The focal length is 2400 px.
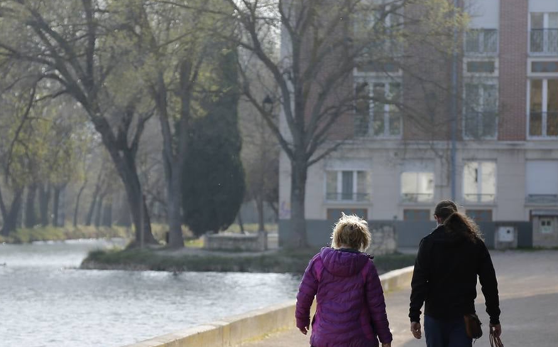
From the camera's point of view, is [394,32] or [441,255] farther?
[394,32]

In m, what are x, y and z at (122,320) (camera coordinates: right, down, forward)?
(-3.04, 2.88, 46.69)

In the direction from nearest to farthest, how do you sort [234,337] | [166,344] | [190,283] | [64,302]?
[166,344] → [234,337] → [64,302] → [190,283]

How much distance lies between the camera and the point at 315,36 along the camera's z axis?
78999mm

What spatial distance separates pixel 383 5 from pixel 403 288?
78.7 ft

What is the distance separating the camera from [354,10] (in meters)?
77.7

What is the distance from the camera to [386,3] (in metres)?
78.8

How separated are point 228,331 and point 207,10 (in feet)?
144

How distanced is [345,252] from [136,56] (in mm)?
60976

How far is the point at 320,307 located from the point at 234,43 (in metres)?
59.5

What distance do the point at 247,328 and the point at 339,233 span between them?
16.7 meters

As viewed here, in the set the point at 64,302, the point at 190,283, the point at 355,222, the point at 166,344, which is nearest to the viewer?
the point at 355,222

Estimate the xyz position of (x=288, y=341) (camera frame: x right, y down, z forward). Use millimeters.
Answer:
(129, 2375, 33973)

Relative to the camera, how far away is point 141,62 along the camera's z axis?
7788 centimetres

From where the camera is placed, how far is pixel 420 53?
79.5 m

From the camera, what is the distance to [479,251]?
1770 centimetres

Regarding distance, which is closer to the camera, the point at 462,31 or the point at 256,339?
the point at 256,339

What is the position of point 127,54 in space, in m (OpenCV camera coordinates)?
(-4.95, -3.89, 78.31)

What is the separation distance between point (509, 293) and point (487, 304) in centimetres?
3419

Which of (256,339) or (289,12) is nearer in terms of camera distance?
(256,339)

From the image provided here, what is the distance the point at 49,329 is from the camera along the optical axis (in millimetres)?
42640

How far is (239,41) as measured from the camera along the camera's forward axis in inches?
3024

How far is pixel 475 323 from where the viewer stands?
57.8 ft
